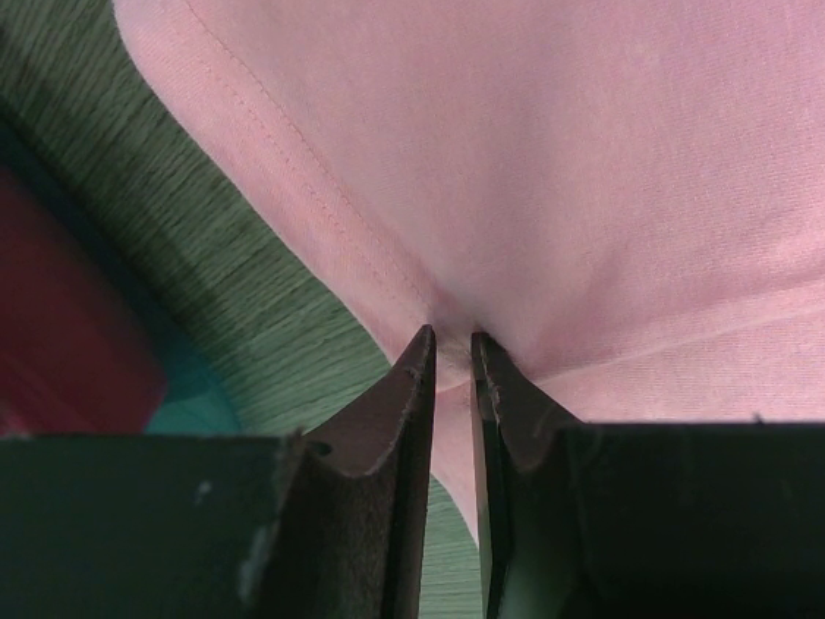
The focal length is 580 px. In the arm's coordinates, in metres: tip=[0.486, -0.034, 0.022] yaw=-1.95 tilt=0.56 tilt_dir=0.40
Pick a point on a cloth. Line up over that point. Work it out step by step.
Cloth: pixel (626, 145)
Going straight down, the gripper lands at: (467, 327)
Offset right in the image ≈ 0.036 m
Offset up in the image ≈ 0.054 m
Image right, in the arm's axes = (cos(yaw), sin(yaw)) = (cos(-1.95), sin(-1.95)) = (-0.370, -0.929)
Image up, in the arm's axes = (-sin(yaw), cos(yaw)) = (0.929, -0.370)
Move = offset right × image right + offset up × image up = 0.036 × (-0.370, -0.929) + 0.054 × (0.929, -0.370) = (0.037, -0.053) m
New position = tip + move = (0.486, -0.034) + (0.037, -0.053) = (0.523, -0.087) m
Length of the move = √(0.037² + (-0.053)²) = 0.065 m
Lined up before moving (within 0.02 m)? 0.065 ≥ 0.02, so no
